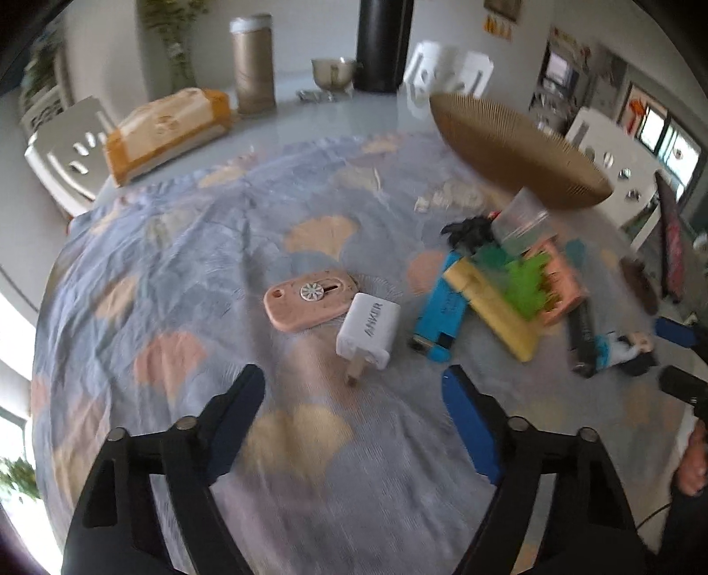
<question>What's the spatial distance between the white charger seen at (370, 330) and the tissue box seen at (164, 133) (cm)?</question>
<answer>36.4 cm.</answer>
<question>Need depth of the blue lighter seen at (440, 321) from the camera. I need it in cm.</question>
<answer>14.8 cm.</answer>
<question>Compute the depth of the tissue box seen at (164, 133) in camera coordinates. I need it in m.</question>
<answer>0.247 m.</answer>
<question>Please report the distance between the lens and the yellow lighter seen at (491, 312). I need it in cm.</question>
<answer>14.8 cm.</answer>
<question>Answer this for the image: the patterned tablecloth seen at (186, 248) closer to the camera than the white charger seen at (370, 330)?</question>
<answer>No.</answer>
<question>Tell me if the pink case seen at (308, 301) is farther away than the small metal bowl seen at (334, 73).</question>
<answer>No.</answer>
